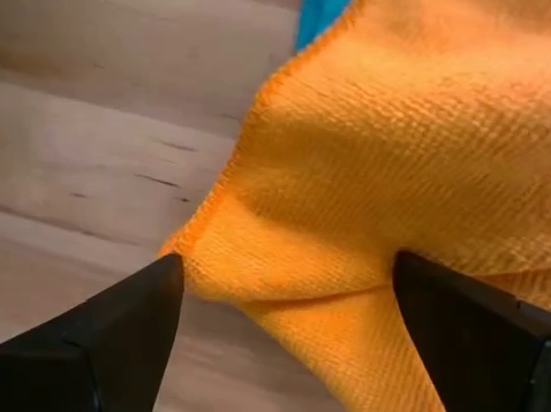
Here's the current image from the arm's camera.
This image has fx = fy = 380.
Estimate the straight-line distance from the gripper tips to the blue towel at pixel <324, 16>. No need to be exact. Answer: 79mm
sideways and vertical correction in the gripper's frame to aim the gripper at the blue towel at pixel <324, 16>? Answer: 10mm right, 70mm up
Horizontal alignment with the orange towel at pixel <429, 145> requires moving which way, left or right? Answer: right
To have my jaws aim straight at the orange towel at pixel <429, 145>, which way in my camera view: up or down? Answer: up
